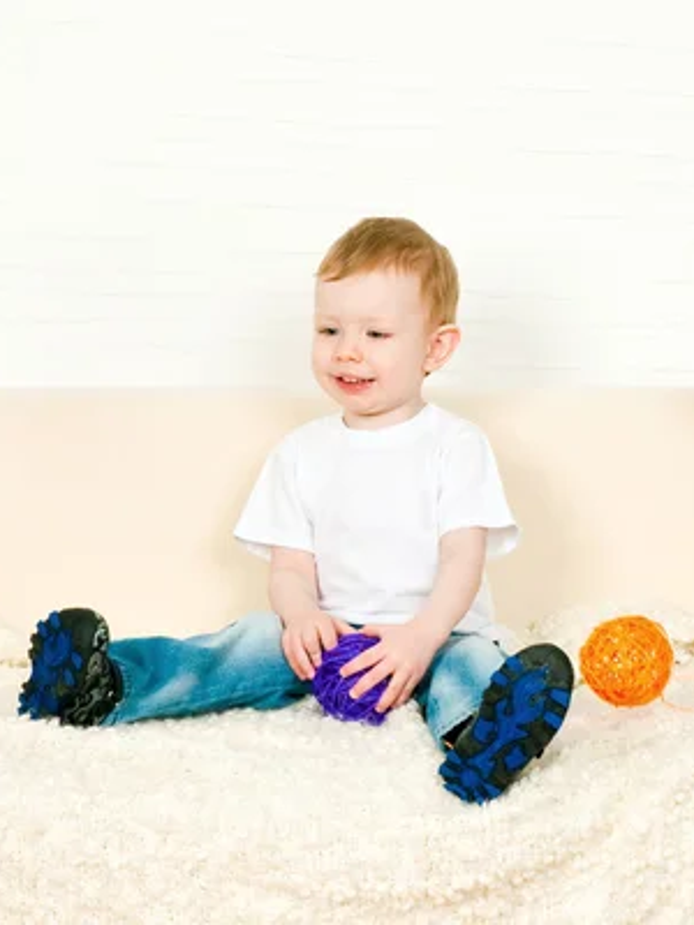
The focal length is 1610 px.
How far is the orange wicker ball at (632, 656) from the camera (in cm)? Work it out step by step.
Opposite edges: (579, 661), (674, 661)
Real size ≈ 9.8 cm
Apparent size = 674 - 579 = 95 px
Distance = focal length · real size / apparent size = 1610 · 9.8 / 95 = 166.1 cm
